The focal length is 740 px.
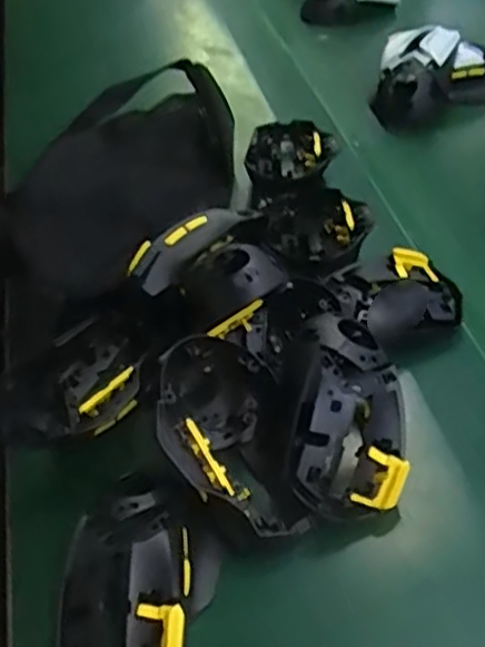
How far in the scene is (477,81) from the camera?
69.7cm

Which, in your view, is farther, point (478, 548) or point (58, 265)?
point (58, 265)

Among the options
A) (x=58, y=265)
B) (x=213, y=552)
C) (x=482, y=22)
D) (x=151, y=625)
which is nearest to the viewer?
(x=151, y=625)

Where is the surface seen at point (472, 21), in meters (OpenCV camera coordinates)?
(0.410, -0.539, 1.333)

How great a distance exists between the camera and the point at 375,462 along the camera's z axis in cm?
39.4

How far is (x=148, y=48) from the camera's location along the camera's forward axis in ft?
2.605

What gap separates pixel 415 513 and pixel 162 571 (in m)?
0.142

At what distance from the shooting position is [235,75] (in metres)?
0.723

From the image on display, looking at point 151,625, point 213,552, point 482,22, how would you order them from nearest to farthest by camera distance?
point 151,625
point 213,552
point 482,22

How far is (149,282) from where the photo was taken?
0.459 meters

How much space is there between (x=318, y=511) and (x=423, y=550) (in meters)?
0.058

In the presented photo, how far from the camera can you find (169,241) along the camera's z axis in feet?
1.540

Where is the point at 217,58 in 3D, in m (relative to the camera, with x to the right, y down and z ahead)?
(-0.026, -0.271, 0.752)

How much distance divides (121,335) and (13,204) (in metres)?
0.155

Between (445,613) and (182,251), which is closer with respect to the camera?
(445,613)

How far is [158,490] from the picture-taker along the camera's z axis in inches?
14.95

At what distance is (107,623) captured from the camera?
0.350 metres

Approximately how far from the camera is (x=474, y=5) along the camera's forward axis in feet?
4.295

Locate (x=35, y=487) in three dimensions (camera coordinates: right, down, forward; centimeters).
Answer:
(-11.9, 9.3, 42.3)

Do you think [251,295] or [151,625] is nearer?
[151,625]

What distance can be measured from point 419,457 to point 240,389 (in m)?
0.107

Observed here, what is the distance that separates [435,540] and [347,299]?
150 millimetres

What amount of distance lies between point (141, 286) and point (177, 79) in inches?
9.02
